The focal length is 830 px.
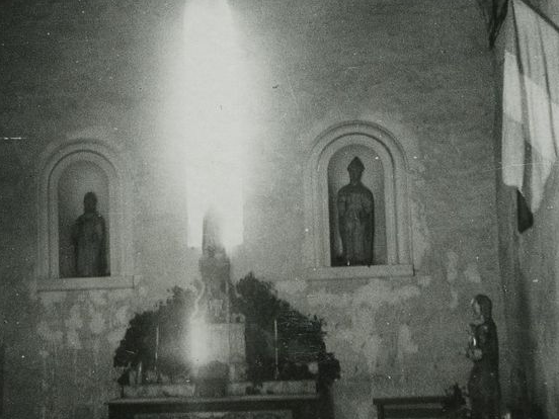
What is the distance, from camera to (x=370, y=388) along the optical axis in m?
9.10

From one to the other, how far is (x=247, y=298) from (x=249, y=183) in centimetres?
133

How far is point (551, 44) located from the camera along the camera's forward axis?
16.1 feet

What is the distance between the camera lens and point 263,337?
9162mm

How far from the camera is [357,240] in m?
9.39

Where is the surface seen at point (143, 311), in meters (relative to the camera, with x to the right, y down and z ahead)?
(-1.57, 1.17, 9.43)

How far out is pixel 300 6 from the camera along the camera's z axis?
974cm

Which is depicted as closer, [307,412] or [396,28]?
[307,412]

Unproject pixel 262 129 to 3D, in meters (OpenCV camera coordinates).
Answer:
(-0.20, -0.94, 9.64)

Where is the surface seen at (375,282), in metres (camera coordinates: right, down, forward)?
(1.06, 0.82, 9.26)

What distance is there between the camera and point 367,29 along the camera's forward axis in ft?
31.5

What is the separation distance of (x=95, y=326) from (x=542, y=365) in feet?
16.1

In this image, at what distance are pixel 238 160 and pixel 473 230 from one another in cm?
277

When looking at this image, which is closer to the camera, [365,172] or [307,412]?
[307,412]

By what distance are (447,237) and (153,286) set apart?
3376 millimetres

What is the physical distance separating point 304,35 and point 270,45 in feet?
1.33

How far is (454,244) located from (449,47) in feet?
7.38

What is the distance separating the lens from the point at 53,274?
968 cm

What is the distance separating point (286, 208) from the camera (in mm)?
9503

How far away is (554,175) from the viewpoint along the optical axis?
21.3 ft
